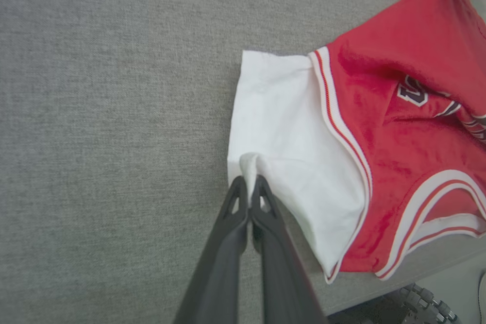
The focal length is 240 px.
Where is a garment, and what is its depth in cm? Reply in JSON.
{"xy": [413, 98], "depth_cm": 18.3}
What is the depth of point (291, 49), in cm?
16.4
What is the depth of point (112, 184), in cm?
12.4
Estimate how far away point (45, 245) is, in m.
0.11
